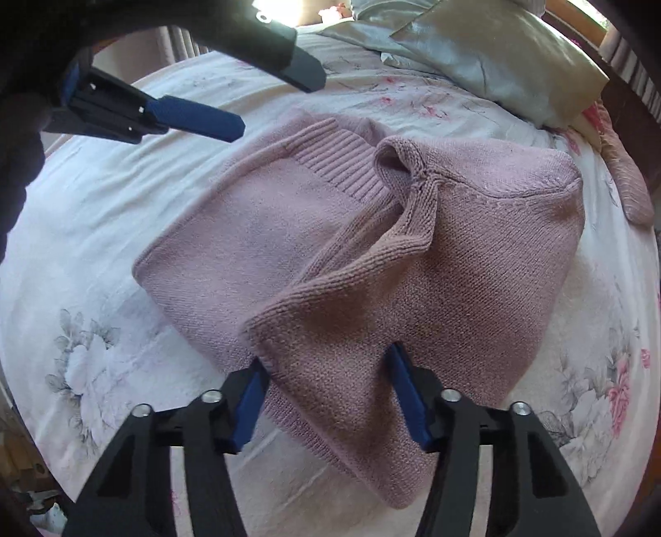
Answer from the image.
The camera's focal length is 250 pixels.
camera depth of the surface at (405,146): 13cm
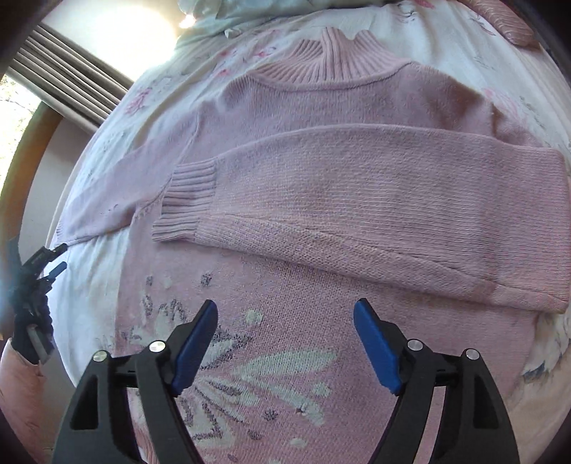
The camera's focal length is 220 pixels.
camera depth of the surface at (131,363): 6cm
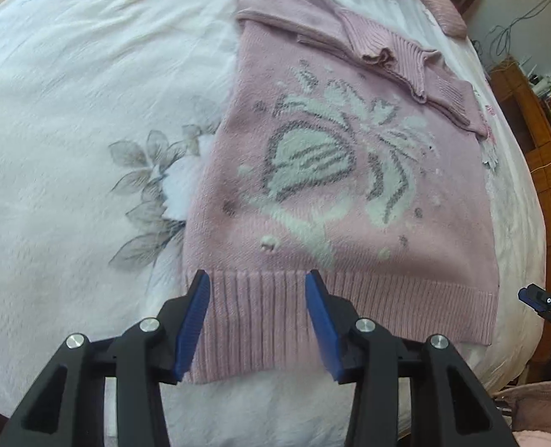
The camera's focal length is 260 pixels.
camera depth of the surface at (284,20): 25cm
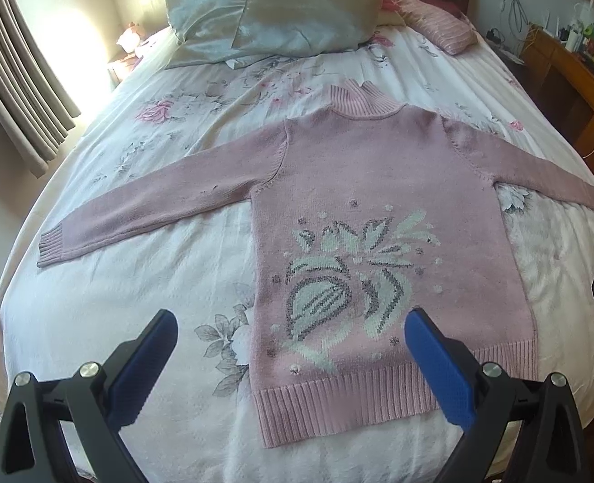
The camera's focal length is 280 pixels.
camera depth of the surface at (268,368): 32cm
